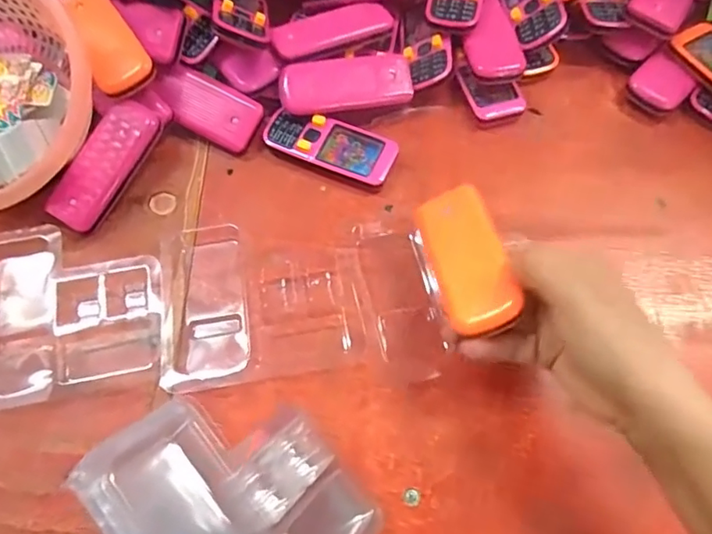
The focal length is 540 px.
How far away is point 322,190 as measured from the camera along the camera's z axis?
0.42m

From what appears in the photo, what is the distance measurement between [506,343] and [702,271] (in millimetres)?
185

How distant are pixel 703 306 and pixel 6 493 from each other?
1.569 ft

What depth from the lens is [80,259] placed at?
0.38 meters

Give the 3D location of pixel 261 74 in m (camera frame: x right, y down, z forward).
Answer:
(-0.077, -0.156, 0.438)

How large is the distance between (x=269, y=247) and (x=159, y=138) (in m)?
0.12

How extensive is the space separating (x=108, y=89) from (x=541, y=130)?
0.33m

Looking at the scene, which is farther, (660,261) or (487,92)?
(487,92)

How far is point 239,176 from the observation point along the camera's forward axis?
16.59 inches

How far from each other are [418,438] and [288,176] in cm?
21.5

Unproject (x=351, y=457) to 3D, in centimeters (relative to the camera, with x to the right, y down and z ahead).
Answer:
(-0.3, 11.9, 33.9)

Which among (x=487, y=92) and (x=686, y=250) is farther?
(x=487, y=92)

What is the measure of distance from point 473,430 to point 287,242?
185 mm

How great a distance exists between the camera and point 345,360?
0.37m

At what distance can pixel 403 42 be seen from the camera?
18.46 inches

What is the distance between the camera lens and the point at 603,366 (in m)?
0.26

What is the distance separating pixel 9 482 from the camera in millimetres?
341

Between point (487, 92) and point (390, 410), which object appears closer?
point (390, 410)

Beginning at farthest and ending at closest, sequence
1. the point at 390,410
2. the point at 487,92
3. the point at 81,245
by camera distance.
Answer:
the point at 487,92 > the point at 81,245 > the point at 390,410

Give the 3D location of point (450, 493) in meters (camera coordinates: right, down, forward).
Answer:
(0.058, 0.139, 0.333)

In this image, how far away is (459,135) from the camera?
1.421 ft

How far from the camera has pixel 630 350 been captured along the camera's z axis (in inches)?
10.18

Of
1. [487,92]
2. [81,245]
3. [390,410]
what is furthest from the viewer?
[487,92]
